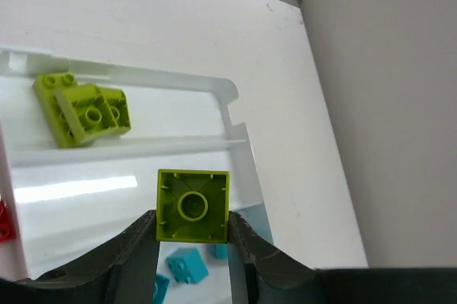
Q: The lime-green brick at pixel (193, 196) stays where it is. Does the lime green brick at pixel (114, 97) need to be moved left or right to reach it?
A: right
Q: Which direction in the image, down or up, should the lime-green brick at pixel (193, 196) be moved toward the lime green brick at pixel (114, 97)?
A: up
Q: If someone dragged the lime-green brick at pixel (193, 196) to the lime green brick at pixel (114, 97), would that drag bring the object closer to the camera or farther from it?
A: farther
